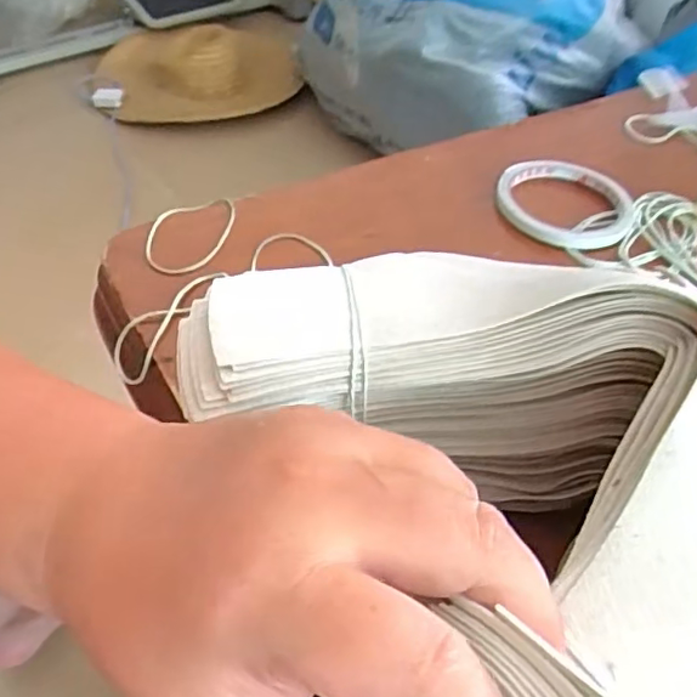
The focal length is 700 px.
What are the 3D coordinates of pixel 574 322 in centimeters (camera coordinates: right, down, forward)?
(7.9, -0.9, 24.5)

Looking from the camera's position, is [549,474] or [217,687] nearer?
[217,687]

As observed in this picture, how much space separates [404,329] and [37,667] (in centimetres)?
58.3

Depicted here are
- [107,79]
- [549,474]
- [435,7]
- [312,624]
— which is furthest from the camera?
[107,79]

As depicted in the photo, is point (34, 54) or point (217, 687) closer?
point (217, 687)

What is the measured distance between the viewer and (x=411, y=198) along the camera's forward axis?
55.2 cm

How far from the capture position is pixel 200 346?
0.855 feet

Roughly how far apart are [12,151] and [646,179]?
1238 millimetres

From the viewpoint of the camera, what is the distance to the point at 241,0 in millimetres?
1604

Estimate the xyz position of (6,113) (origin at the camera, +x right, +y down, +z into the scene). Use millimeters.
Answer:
(-658, -452, 1350)

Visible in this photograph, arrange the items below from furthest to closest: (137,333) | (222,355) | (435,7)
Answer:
(435,7) > (137,333) > (222,355)

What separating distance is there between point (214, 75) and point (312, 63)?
0.648ft

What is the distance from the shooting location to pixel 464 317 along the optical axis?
0.257 meters

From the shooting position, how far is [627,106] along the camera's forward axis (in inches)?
23.82

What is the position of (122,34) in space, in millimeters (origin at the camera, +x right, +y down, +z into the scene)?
(-477, -662, 1479)

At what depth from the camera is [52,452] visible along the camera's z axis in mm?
202

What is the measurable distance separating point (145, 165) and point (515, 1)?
73.0 cm

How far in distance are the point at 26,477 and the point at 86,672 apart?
547mm

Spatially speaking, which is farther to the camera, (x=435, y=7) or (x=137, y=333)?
(x=435, y=7)

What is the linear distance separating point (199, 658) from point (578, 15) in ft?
3.754

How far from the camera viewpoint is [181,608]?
0.489 feet

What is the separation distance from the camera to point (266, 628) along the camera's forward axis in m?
0.140

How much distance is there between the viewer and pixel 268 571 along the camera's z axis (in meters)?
0.142
